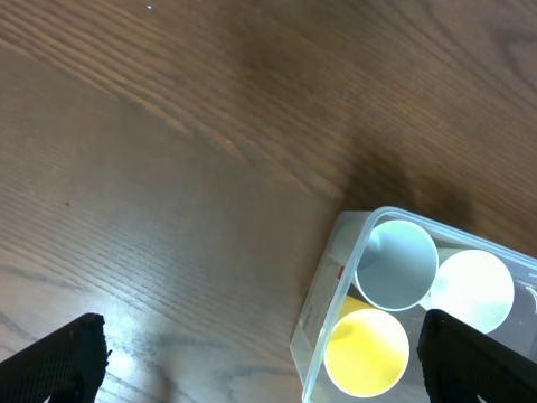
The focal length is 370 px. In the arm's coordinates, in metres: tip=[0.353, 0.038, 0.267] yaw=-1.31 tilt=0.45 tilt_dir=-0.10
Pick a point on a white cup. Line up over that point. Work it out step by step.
White cup: at (472, 289)
Going straight down, the gripper lands at: (209, 224)
Gap right in the image ≈ 0.231 m
Gap up in the image ≈ -0.052 m
Image right, in the arm's axes = (cos(yaw), sin(yaw)) = (cos(-1.31), sin(-1.31)) = (0.258, -0.966)
Image up, in the arm's axes = (-sin(yaw), cos(yaw)) = (0.966, 0.258)
Move = gap right · image right + gap up · image up = 0.231 · (0.258, -0.966) + (-0.052) · (0.966, 0.258) = (0.009, -0.237) m
Goal = tip + move = (0.353, 0.038) + (0.009, -0.237) = (0.362, -0.199) m
Distance to move = √(0.009² + (-0.237)²) = 0.237 m
Lined up to begin with (within 0.02 m)? 0.237 ≥ 0.02, so no
